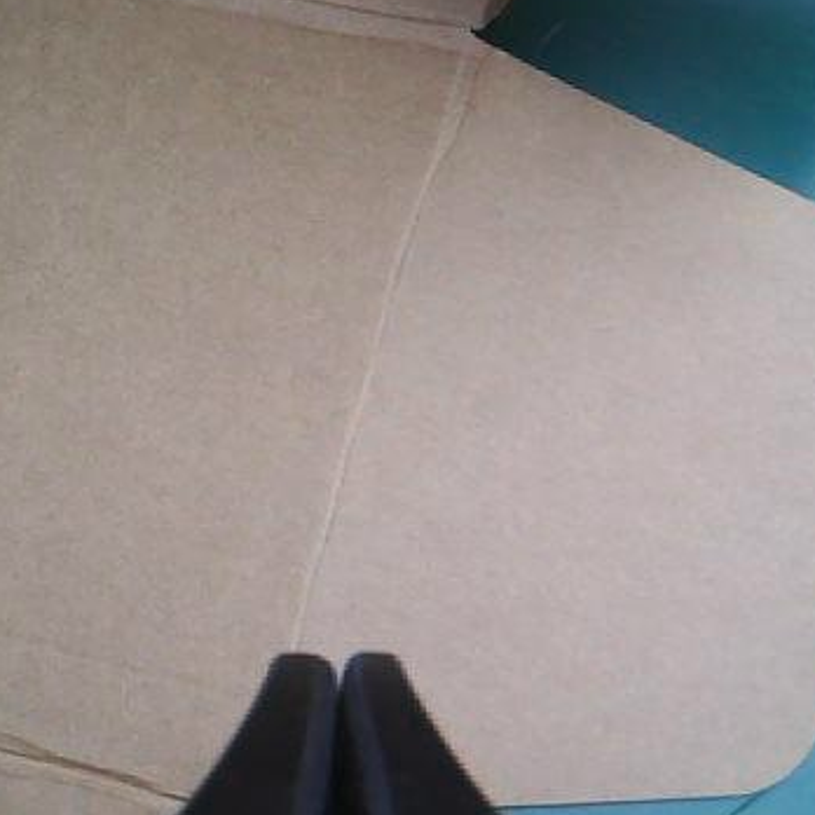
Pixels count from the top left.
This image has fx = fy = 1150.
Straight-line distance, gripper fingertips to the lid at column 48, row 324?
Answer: 165 mm
